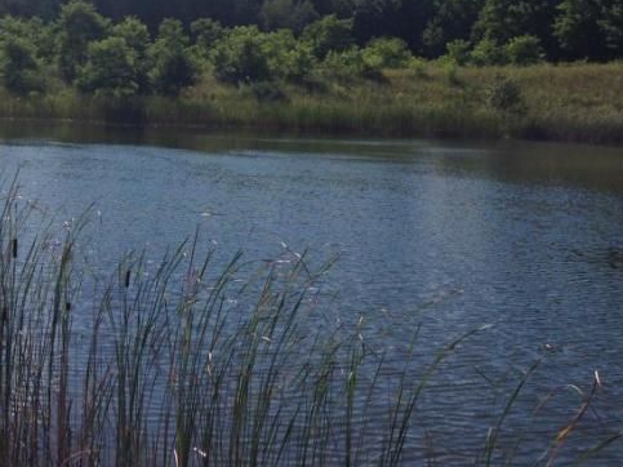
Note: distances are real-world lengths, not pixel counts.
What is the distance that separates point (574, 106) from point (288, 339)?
5132cm

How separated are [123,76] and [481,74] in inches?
876

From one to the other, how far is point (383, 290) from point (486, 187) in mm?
15777

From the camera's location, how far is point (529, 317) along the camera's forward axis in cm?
1310

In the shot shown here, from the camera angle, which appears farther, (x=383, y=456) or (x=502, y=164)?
(x=502, y=164)

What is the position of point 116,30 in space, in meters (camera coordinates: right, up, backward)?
(-11.70, 12.22, -63.78)

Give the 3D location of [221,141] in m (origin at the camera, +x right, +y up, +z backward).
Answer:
(-3.57, 3.65, -42.36)

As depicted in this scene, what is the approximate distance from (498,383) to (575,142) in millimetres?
45216

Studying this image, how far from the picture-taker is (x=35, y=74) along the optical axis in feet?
190

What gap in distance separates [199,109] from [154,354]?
48027 mm

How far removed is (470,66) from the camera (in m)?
71.4

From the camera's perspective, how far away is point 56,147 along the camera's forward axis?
112 ft

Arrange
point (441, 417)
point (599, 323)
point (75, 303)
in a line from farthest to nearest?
point (599, 323) > point (75, 303) > point (441, 417)

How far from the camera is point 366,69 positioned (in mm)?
66167

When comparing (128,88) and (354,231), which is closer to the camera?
(354,231)

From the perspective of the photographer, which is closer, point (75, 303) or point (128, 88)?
point (75, 303)

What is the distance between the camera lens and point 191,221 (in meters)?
17.8

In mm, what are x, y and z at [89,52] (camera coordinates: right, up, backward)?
(-12169, 9950, -58144)

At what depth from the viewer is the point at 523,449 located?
831cm

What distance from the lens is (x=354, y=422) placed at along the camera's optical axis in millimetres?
8265

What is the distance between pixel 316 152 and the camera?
126 ft

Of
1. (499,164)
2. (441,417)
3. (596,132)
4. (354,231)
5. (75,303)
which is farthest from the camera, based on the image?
(596,132)

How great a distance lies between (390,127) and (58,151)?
23.8 m
